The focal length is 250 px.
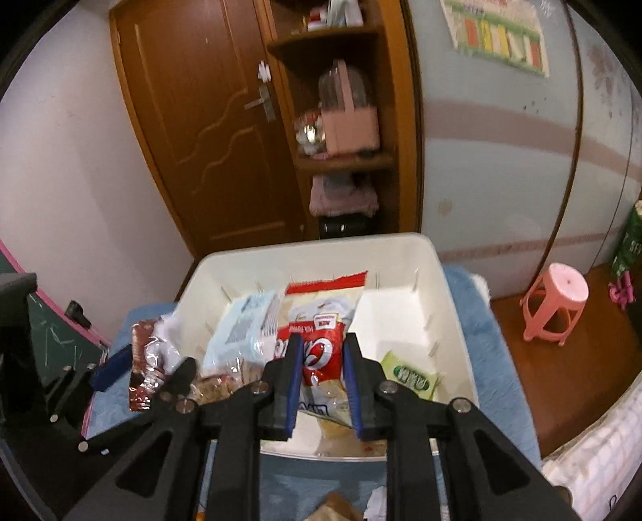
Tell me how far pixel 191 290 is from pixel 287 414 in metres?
0.28

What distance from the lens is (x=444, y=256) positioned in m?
0.83

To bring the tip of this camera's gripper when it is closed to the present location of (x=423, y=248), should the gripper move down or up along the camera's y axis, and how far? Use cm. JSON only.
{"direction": "up", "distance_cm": 7.0}

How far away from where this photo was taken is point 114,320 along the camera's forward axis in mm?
818

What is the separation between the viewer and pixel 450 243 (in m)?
0.79

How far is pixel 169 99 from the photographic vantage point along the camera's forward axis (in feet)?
2.80

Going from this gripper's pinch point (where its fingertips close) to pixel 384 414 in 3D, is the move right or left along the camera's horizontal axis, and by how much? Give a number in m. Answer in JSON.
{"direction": "right", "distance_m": 0.019}

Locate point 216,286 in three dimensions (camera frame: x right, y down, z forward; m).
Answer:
(-0.162, 0.016, 0.353)

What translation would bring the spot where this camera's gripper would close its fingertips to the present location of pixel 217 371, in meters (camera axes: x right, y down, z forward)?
(-0.109, 0.062, 0.095)

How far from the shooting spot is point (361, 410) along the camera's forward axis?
69 millimetres

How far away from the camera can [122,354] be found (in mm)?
138

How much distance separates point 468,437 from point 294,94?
125.8 cm

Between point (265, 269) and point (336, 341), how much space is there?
0.25m

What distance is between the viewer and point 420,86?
43.6 cm

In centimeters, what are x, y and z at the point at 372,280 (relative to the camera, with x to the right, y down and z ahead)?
(7.2, 0.6, 33.9)

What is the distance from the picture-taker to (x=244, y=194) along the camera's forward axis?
4.263 feet

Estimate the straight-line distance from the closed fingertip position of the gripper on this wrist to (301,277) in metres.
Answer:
0.22

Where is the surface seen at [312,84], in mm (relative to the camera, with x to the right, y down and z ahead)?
(-40, -884, 876)

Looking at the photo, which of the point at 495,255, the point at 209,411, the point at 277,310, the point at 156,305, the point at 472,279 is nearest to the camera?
the point at 209,411

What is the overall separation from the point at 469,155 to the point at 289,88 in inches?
33.36

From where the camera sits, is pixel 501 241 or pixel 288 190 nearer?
pixel 501 241

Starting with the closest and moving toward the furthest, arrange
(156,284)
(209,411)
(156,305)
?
(209,411) → (156,305) → (156,284)

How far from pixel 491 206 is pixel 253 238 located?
1.32m

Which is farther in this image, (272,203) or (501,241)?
(272,203)

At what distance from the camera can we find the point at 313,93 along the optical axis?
0.91 meters

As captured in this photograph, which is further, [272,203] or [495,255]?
[272,203]

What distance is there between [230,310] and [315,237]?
1148mm
